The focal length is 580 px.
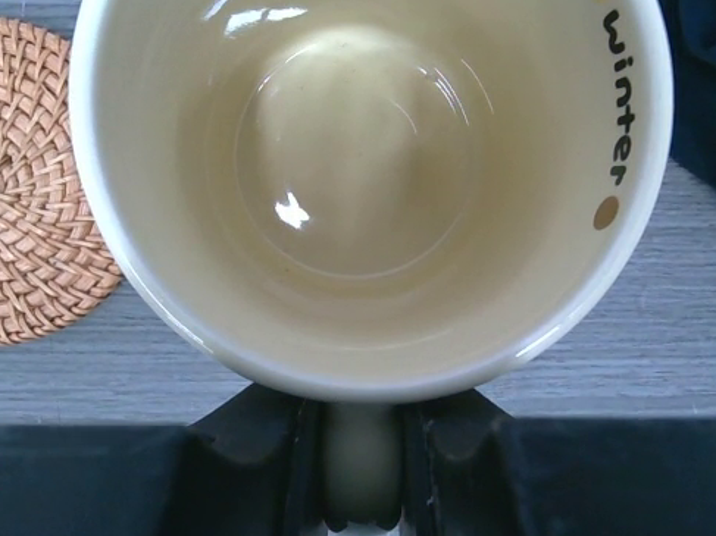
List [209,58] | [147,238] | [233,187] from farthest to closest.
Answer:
[233,187] > [209,58] > [147,238]

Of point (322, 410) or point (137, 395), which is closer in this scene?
point (322, 410)

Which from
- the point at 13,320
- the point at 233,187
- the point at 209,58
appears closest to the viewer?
the point at 209,58

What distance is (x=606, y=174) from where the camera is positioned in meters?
0.09

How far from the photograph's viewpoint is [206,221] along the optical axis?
0.360 ft

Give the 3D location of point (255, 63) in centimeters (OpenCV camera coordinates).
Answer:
(-2.2, -4.4, 12.3)

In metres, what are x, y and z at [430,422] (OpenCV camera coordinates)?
(0.010, 0.022, 0.081)

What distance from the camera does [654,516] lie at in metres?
0.03

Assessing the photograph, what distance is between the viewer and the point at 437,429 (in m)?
0.08

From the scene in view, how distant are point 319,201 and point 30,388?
11.8 cm

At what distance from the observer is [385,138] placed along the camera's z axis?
13.4cm

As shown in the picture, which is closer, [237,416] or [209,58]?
[237,416]

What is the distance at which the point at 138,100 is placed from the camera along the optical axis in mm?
88

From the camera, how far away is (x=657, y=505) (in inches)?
1.22

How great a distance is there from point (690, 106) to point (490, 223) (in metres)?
0.10

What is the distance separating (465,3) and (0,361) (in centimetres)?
17.1

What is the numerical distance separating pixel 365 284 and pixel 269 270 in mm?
22

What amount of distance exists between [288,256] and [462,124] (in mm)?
50

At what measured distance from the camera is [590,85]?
90 mm

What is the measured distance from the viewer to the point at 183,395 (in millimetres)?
184

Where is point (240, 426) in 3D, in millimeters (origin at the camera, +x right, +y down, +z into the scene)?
(-16, 22, 80)

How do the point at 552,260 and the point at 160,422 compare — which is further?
the point at 160,422

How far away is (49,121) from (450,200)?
0.414ft
